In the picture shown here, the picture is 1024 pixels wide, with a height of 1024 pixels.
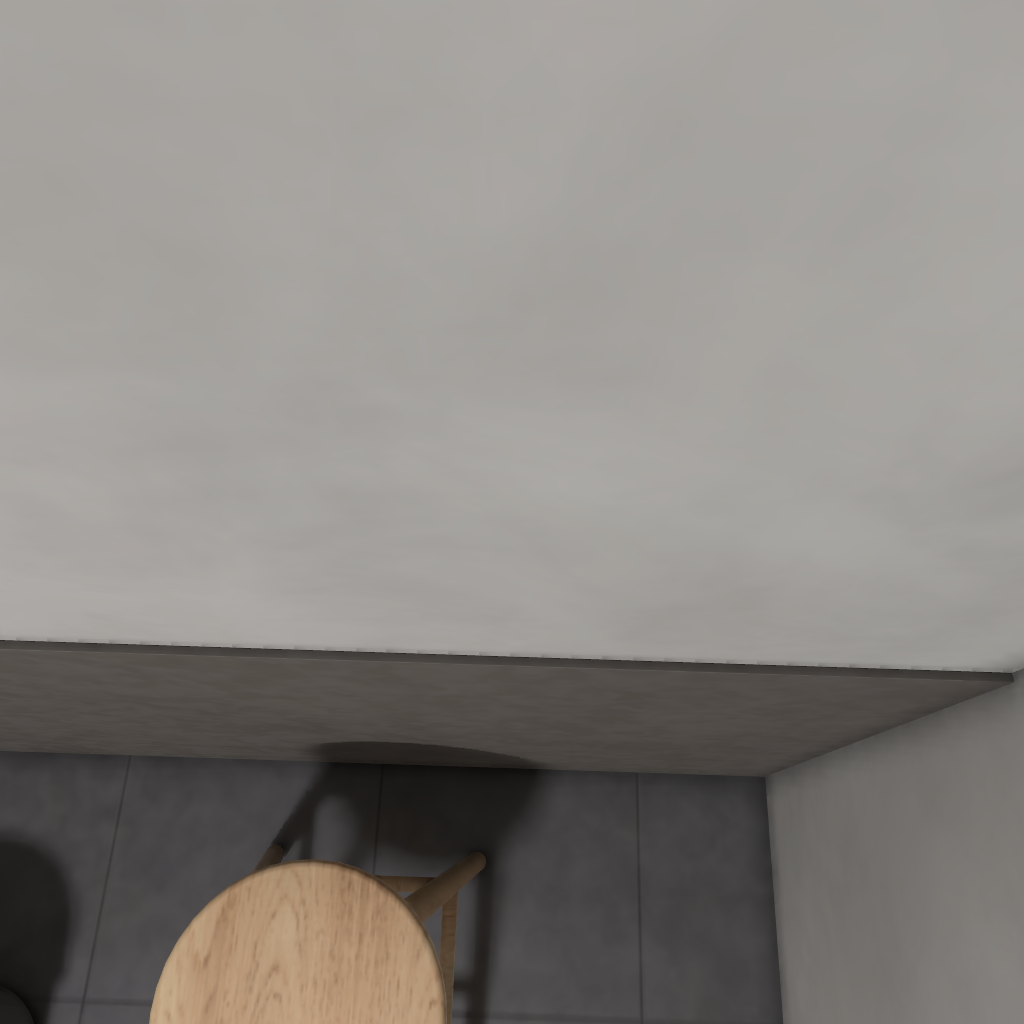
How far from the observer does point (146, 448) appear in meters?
0.372

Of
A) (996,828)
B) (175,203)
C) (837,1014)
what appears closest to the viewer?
(175,203)

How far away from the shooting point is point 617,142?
20.8 cm

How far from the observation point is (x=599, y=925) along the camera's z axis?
51.28 inches

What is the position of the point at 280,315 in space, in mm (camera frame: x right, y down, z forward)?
(-73, -62, 278)

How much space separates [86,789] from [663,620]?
3.778ft

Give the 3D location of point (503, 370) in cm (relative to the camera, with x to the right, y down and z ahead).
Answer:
(-0.3, -4.9, 30.5)

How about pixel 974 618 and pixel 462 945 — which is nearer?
pixel 974 618

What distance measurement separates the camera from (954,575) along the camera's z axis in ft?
1.603

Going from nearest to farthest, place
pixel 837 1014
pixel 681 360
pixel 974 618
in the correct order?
1. pixel 681 360
2. pixel 974 618
3. pixel 837 1014

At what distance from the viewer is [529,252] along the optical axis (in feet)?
0.808

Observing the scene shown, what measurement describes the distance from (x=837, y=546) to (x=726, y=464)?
0.121 metres

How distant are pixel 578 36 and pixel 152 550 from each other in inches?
15.63

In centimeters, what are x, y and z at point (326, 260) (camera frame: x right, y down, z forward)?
(-5.3, -7.2, 25.2)

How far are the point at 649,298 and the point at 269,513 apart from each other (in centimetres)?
24.4

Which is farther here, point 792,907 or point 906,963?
point 792,907

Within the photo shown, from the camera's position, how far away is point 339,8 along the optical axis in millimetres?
178

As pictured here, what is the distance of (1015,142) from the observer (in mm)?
204

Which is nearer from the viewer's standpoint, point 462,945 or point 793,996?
point 793,996

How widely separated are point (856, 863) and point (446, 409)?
90.8 cm

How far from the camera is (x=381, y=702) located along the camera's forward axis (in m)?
0.876

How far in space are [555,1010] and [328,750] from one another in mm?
494

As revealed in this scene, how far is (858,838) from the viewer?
1.003 meters
